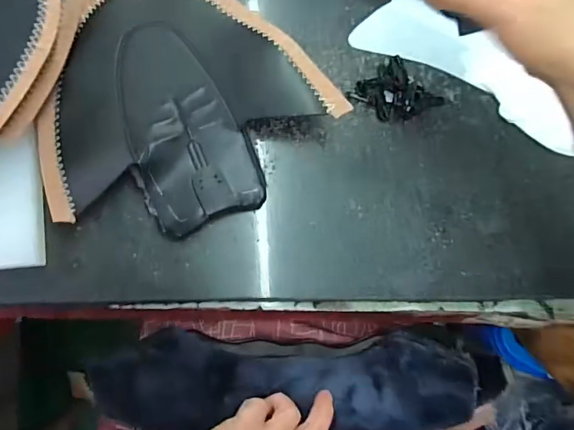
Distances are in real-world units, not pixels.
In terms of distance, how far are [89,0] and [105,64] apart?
58 millimetres

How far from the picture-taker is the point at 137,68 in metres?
0.373

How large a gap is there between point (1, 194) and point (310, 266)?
250 millimetres

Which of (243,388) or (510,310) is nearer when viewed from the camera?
(243,388)

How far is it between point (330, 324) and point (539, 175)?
241 millimetres

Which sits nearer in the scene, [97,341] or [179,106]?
[179,106]

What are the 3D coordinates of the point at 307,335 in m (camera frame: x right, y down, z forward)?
(0.019, 0.121, 0.444)

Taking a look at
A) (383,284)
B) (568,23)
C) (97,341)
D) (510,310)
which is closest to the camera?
(568,23)

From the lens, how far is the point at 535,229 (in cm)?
41.8

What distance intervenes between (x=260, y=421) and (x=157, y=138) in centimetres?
23.9

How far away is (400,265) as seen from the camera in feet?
1.301

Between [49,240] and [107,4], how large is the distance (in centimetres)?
20.9

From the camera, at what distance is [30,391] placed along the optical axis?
1.121 meters

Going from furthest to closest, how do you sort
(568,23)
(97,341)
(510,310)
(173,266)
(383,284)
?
(97,341), (510,310), (383,284), (173,266), (568,23)

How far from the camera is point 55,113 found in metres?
0.346

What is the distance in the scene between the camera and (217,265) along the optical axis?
1.213 feet

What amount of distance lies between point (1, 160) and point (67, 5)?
0.464 feet

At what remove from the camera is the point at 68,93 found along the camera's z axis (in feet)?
1.157

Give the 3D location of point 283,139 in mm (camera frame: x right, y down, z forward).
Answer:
(-5, -66, 396)

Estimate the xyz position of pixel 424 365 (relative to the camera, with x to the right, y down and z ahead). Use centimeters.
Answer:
(12.4, 13.8, 41.6)

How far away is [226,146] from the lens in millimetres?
372

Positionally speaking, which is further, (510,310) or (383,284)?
(510,310)

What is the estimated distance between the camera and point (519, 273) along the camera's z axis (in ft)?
1.353
